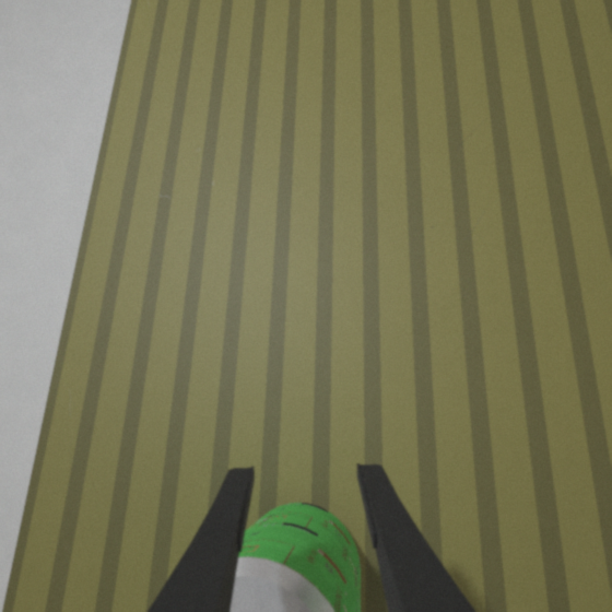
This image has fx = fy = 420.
1. How far away from the viewer does the can at pixel (297,563) sit? Measure in inches. Format: JSON
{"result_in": 5}
2. What's the camera's distance to the surface at (181,452)? Measure in inches. Format: JSON
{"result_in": 10}
3. Could you tell me how far apart the surface at (181,452) and the can at pixel (297,563) really are? Measure in inches. Format: JSON
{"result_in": 6}
4. whats closer to the camera the surface at (396,461) or the surface at (232,295)
Format: JSON
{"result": "surface at (396,461)"}
5. Is the surface at (314,118) nearer than 24 inches to the camera or not? Format: JSON
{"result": true}
6. Depth check: is the surface at (600,403) in front of the surface at (489,19) from the camera's point of view? Format: JSON
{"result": true}
7. Find the depth of the surface at (282,213). Measure in inches. Format: JSON
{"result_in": 12}
